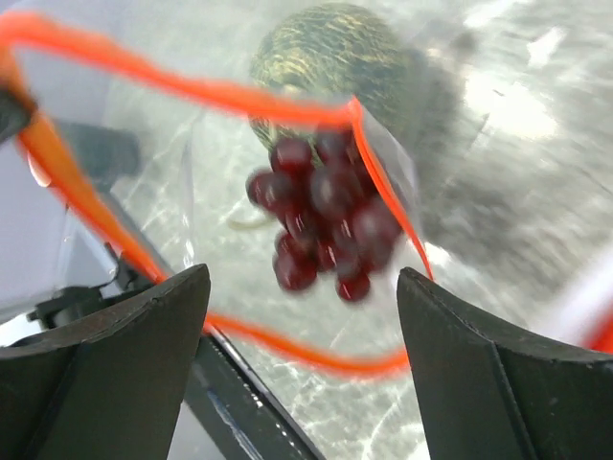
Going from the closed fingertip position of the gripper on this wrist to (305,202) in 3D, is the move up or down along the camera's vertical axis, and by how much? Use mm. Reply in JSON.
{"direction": "up", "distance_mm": 30}

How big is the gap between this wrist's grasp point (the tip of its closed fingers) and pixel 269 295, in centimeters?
28.2

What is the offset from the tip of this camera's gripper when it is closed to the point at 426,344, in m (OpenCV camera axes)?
(0.038, 0.015, -0.040)

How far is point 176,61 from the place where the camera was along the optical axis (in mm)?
470

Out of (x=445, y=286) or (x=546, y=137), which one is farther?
(x=445, y=286)

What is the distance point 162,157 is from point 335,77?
360 millimetres

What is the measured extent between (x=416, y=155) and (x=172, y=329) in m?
0.25

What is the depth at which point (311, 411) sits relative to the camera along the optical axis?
405 millimetres

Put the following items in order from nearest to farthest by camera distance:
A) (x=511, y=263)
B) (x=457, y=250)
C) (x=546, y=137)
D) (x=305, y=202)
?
(x=305, y=202) → (x=546, y=137) → (x=511, y=263) → (x=457, y=250)

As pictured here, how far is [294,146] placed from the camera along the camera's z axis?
165mm

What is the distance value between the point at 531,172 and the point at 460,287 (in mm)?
101

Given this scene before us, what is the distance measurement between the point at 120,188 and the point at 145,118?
5.04 inches

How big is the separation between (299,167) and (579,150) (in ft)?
0.65

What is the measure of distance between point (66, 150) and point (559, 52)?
0.29m

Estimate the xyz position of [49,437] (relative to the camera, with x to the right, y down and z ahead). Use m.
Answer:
(-0.046, 0.037, 0.065)

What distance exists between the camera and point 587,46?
0.23 m

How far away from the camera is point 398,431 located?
0.34 meters

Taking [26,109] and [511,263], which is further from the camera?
[511,263]

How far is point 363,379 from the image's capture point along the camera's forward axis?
1.187 feet

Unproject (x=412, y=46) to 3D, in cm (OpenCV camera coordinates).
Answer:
(7.8, -14.5, 29.9)

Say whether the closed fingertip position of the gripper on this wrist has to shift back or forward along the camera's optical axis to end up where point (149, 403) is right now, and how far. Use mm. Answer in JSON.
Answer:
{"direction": "back", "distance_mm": 51}

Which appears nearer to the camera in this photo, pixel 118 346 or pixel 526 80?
pixel 118 346

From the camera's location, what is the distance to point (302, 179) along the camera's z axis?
0.539 ft

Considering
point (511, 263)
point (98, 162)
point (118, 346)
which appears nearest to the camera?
point (118, 346)

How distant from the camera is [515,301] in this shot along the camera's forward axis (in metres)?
0.28

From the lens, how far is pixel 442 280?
1.005ft

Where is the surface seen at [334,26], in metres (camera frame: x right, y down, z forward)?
(0.013, -0.122, 0.226)
